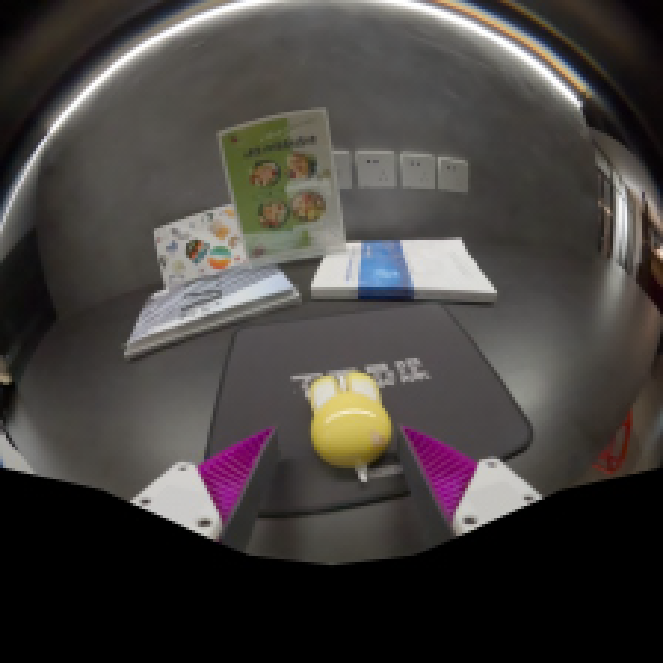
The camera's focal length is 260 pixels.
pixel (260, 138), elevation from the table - 28 cm.
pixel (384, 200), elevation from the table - 12 cm.
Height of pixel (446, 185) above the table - 16 cm.
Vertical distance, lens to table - 20 cm.
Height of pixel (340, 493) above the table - 0 cm.
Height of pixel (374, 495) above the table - 0 cm.
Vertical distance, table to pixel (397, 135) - 28 cm.
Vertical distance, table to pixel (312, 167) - 20 cm.
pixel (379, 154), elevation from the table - 23 cm.
